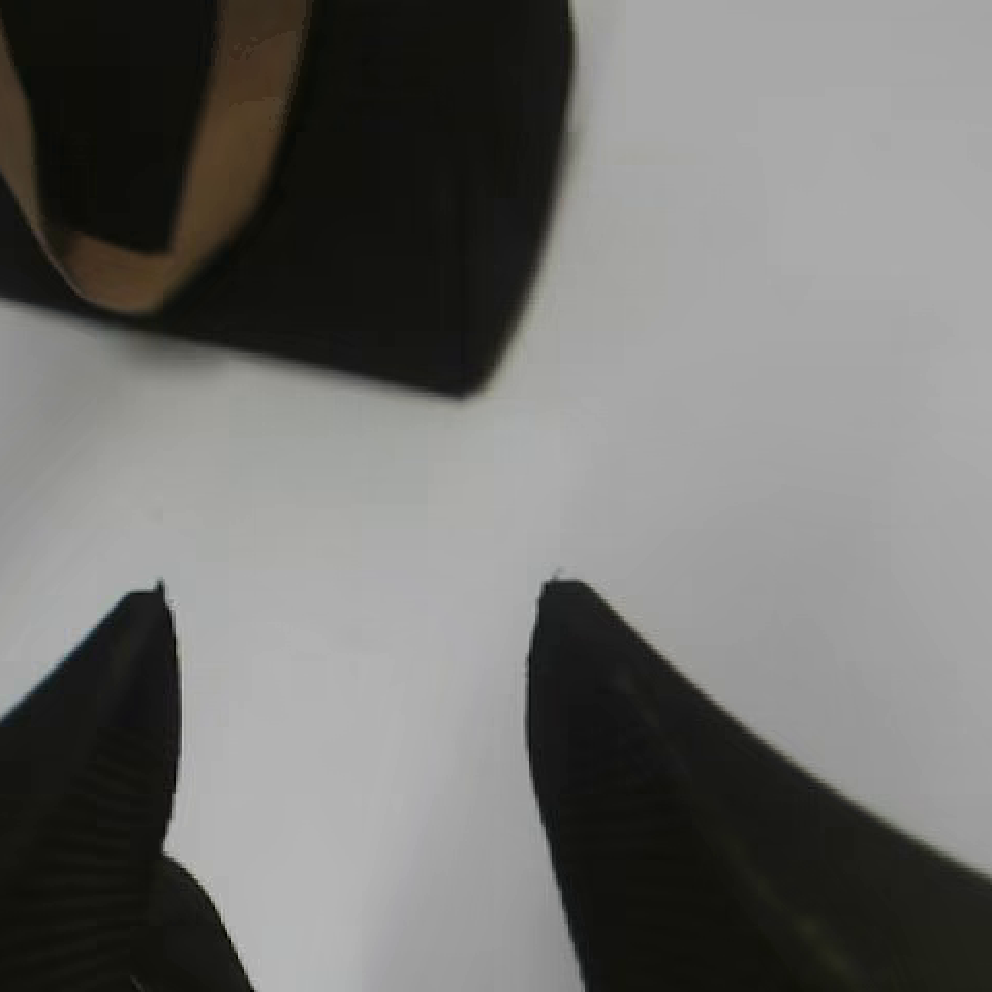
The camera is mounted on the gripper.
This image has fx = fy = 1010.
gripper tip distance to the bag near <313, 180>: 23.9 centimeters
